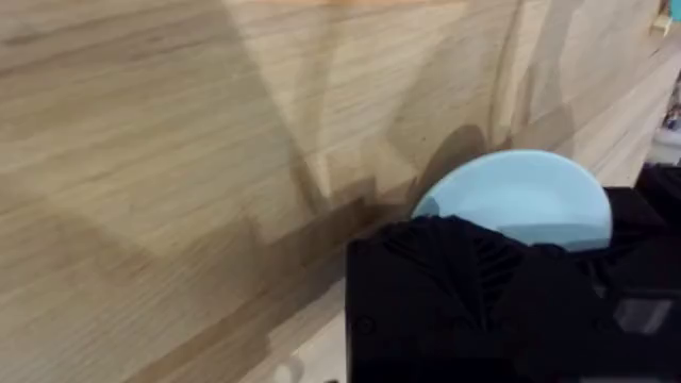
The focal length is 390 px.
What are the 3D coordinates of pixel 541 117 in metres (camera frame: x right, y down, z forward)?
(0.158, -0.061, 0.301)

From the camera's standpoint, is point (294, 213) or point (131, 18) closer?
point (131, 18)

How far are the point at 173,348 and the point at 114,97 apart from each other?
0.272ft

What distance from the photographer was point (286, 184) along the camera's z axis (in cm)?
13.9

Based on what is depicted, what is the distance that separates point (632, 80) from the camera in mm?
489

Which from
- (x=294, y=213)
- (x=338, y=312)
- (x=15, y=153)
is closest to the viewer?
(x=15, y=153)

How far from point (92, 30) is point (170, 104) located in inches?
0.91

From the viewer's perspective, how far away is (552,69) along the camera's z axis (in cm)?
28.3

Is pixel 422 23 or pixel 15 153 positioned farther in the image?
pixel 422 23

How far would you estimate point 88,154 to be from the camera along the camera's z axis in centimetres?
9.1

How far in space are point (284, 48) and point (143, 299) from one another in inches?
3.40

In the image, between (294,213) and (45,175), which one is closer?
(45,175)

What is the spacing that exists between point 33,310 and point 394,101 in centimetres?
13.9

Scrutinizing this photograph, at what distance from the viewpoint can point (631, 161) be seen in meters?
0.741

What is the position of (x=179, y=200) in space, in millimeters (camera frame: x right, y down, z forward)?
(-46, 1, 112)

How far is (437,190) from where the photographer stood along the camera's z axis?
20.3 cm

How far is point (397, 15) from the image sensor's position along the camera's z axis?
149 mm

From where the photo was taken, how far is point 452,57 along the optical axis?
18.6cm

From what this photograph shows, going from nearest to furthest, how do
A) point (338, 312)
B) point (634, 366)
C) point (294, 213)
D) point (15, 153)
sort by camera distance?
point (15, 153), point (634, 366), point (294, 213), point (338, 312)

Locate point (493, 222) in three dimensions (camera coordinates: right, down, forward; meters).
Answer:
(0.083, 0.015, 0.205)

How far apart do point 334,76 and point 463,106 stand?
100 mm

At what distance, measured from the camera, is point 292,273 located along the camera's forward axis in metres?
0.158

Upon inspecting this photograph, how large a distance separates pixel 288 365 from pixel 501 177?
0.462ft
